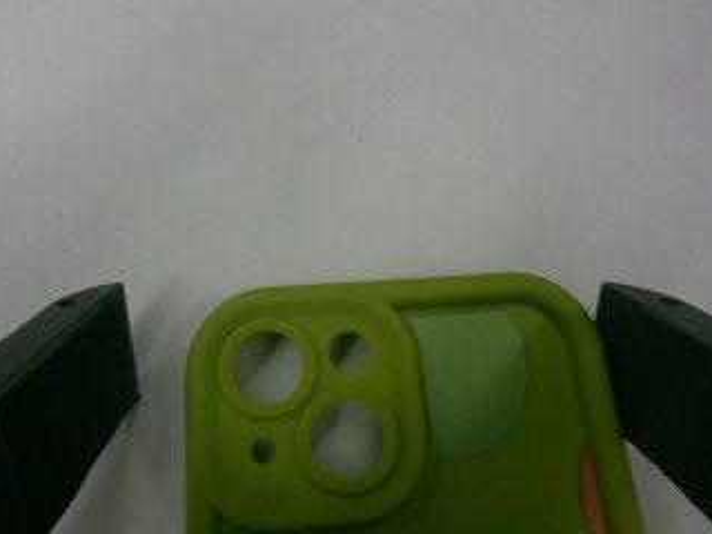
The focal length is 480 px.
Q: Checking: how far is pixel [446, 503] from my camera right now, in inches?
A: approx. 3.4 in
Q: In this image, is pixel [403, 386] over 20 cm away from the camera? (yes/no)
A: no
